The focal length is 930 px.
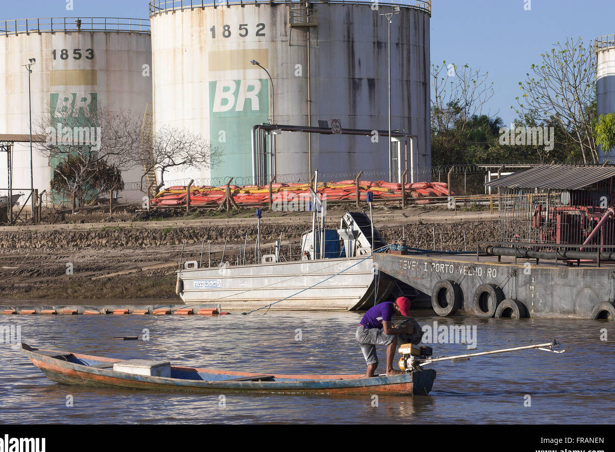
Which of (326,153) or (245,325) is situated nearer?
(245,325)

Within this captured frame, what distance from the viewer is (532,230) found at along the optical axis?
3295cm

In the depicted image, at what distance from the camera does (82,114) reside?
73164mm

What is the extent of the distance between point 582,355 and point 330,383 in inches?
313

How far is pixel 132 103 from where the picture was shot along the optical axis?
253 feet

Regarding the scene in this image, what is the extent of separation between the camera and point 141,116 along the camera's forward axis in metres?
76.7

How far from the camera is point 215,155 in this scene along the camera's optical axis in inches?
2422

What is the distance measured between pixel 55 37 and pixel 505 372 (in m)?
63.3

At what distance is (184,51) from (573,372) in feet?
155

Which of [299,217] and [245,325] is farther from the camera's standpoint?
[299,217]

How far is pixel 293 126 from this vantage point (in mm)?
56437

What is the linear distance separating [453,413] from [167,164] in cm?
4876

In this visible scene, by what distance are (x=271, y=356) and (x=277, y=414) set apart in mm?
6758

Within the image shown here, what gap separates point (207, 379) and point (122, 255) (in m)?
29.3

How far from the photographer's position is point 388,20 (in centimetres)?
5922

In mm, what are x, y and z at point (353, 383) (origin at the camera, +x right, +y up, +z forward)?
(849, -2891, 17147)

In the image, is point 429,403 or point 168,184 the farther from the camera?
point 168,184

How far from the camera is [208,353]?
24256 millimetres

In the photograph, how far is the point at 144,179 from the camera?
239 feet

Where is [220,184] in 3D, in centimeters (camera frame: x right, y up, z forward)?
(-571, 274, 6127)

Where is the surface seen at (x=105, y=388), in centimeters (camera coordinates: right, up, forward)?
(-420, -338, 1937)
